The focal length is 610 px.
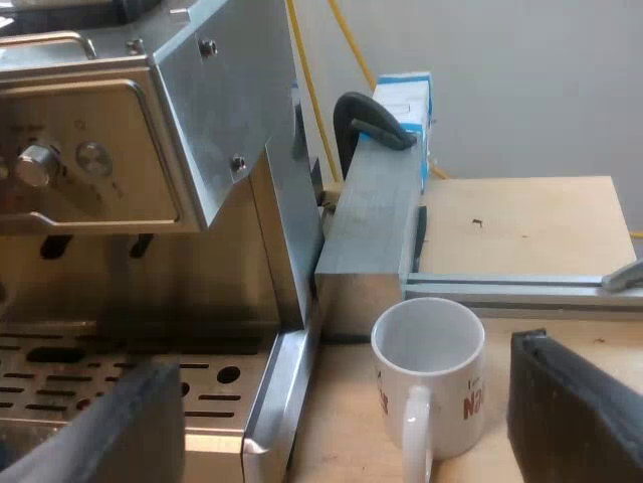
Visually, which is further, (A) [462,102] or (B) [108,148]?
(A) [462,102]

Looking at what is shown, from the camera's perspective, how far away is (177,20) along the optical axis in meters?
0.329

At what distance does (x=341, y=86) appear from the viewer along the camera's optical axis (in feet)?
3.844

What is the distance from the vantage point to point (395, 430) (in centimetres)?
45.3

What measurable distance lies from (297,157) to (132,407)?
0.434m

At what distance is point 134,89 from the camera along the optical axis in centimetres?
29.6

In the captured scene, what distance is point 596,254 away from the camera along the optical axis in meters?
0.636

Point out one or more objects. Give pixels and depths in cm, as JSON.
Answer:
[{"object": "white mug", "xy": [427, 342], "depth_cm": 48.3}]

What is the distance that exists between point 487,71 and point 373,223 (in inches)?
25.39

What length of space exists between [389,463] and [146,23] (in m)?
0.338

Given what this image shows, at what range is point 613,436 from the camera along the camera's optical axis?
78mm

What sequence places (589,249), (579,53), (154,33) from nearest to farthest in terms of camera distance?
(154,33), (589,249), (579,53)

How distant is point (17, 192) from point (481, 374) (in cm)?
31.4

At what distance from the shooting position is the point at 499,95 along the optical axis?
3.709 feet

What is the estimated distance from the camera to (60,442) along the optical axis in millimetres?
80

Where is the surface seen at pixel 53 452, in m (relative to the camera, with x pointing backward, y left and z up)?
(-0.077, 0.035, -0.025)

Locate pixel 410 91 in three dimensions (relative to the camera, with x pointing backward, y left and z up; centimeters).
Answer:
(-80.8, -10.5, 21.2)

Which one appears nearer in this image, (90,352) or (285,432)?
(285,432)
